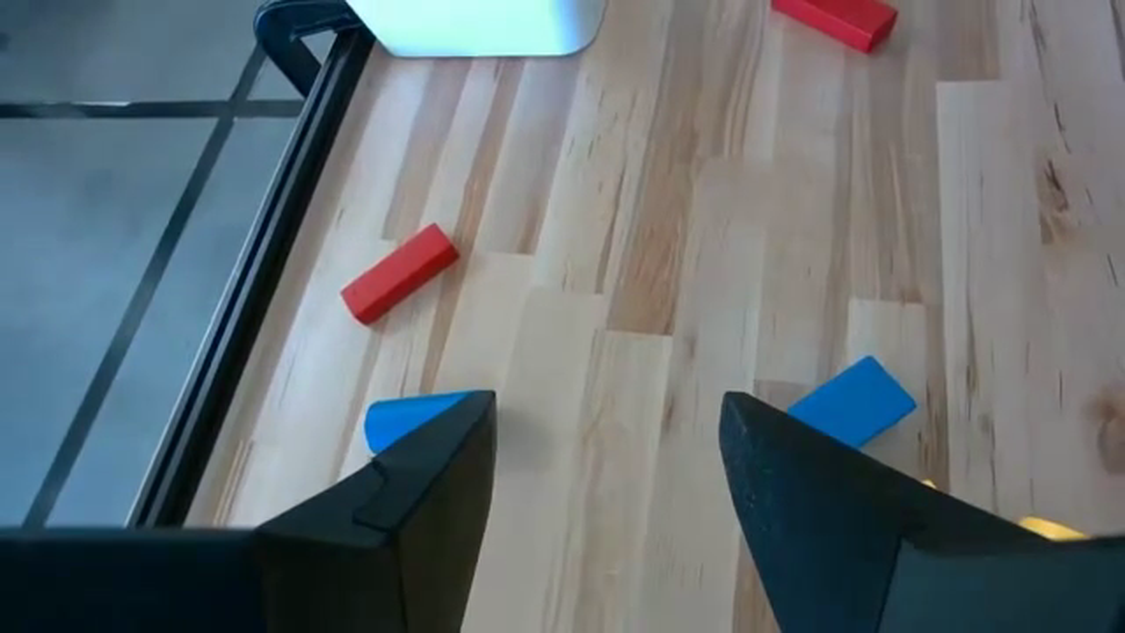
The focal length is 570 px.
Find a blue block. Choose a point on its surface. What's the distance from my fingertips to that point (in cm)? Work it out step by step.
Where the fingertips would meet: pixel (619, 421), depth ≈ 11.0 cm
Blue block: pixel (856, 405), depth ≈ 24.6 cm
Forward = object depth − fingertip depth = 24.6 − 11.0 = 13.6 cm
Right of the fingertips ≈ 11.6 cm
Down from the fingertips ≈ 1.7 cm
Straight-line distance = √(forward² + right² + down²) = √(13.6² + 11.6² + 1.7²) = 18.0 cm
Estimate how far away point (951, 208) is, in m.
0.298
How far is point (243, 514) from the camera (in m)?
0.329
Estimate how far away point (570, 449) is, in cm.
29.8
